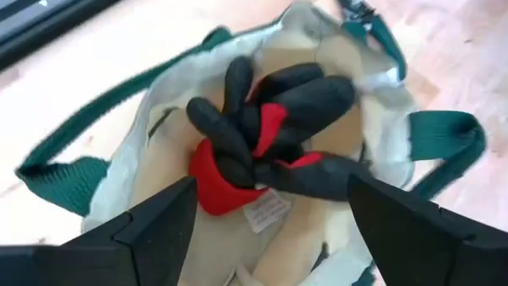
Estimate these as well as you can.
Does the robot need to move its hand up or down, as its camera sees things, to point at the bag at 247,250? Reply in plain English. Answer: In the camera picture, the jaws need to travel toward the bag at 247,250 by going down.
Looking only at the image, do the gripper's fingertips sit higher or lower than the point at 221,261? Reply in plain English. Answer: The gripper's fingertips are higher in the image.
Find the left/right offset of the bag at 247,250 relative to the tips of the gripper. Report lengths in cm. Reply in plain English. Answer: The horizontal offset in the image from the tool tip to the bag at 247,250 is 0.8 cm left.
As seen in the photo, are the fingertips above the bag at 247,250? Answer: Yes.
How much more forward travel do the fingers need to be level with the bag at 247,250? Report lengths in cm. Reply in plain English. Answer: Only counting the approach direction, the bag at 247,250 is forward of the fingertip plane by 10.0 cm.
